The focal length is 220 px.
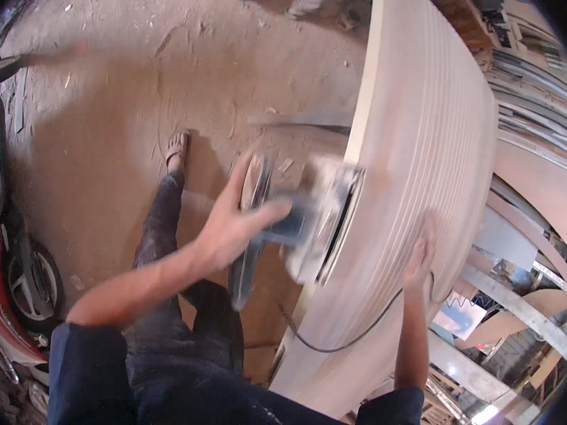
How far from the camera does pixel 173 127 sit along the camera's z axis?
0.799 m

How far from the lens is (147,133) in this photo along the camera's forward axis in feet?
2.516

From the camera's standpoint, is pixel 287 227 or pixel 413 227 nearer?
pixel 287 227

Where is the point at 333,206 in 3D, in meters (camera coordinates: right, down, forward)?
(0.064, -0.008, 0.272)

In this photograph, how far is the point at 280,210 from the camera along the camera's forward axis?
0.245 meters

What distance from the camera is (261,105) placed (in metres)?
0.906

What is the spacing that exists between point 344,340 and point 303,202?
14.73 inches

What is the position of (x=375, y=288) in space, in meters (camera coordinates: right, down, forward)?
(0.189, 0.153, 0.399)

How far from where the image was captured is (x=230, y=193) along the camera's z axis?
260 mm

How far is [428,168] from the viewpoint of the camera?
0.353 m

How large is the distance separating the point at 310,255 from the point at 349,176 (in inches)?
4.57

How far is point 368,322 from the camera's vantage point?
0.444m

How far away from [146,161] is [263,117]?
0.561m

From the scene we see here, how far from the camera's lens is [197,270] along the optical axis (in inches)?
9.22

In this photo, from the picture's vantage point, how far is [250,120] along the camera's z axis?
0.906 meters

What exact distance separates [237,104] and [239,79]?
0.419 feet

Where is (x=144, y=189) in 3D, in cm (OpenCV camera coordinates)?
(-63.1, -10.6, 84.5)

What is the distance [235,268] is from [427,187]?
1.268 ft

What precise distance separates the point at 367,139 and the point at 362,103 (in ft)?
0.195
